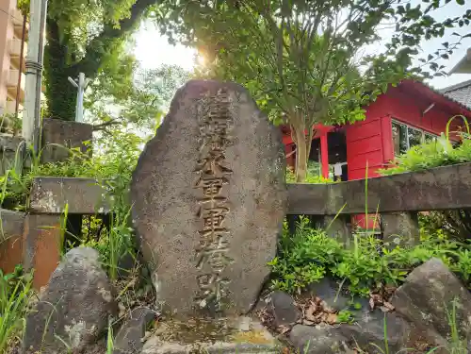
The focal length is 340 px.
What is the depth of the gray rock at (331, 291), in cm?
243.4
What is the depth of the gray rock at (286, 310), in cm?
235.4
